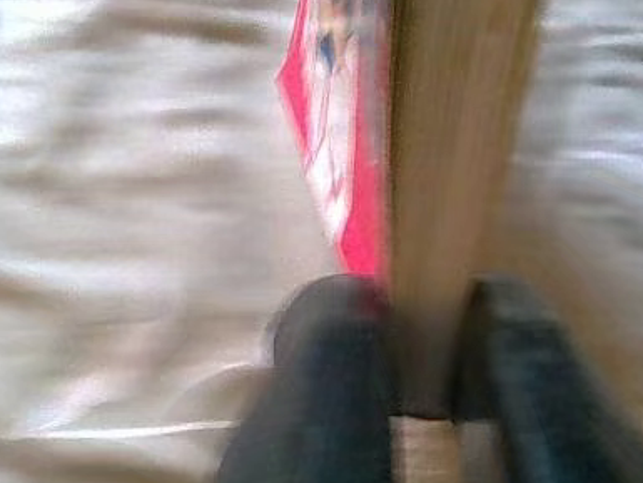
Prompt: What's the distance to the colourful book at (458, 109) from the camera position?
A: 7.4 cm
B: 4.4 cm
Response: A: 7.4 cm

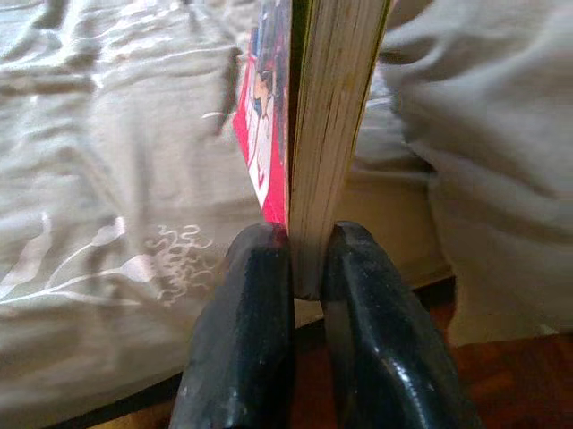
Prompt: What's the distance to the book at (321, 134) from the camera position?
A: 7.6 cm
B: 16.0 cm
C: 3.6 cm
Response: A: 7.6 cm

